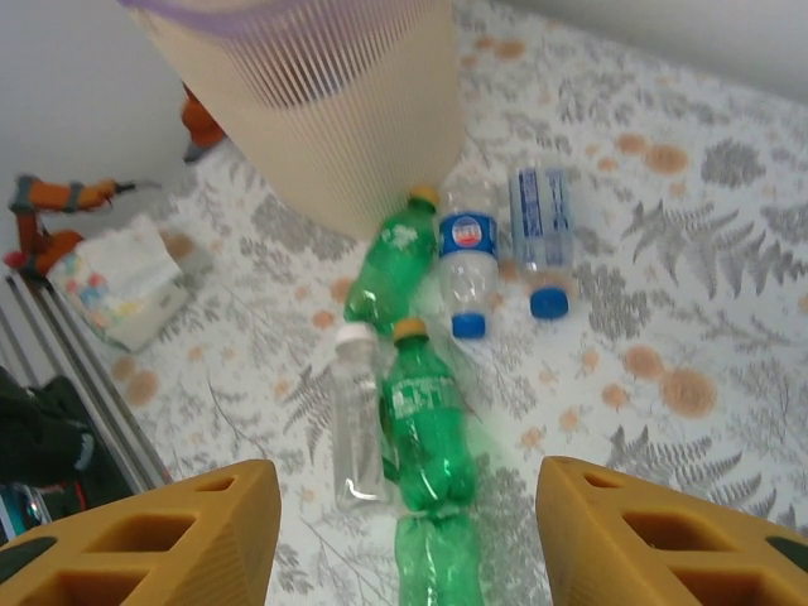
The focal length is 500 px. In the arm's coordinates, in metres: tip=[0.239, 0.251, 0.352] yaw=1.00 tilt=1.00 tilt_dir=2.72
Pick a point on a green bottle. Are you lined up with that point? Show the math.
Green bottle: pixel (427, 410)
Going straight down, the gripper lands at: (506, 563)
Offset right in the image ≈ -0.048 m
Offset up in the image ≈ 0.104 m
Image right, in the arm's axes = (cos(yaw), sin(yaw)) = (cos(1.00), sin(1.00)) = (0.540, 0.841)
Image up, in the arm's axes = (-sin(yaw), cos(yaw)) = (-0.841, 0.540)
Move = offset right × image right + offset up × image up = -0.048 × (0.540, 0.841) + 0.104 × (-0.841, 0.540) = (-0.113, 0.016) m
Target = tip + move = (0.239, 0.251) + (-0.113, 0.016) = (0.126, 0.267) m
Length of the move = √((-0.113)² + 0.016²) = 0.114 m
Lined up (within 0.02 m)? 0.114 ≥ 0.02, so no
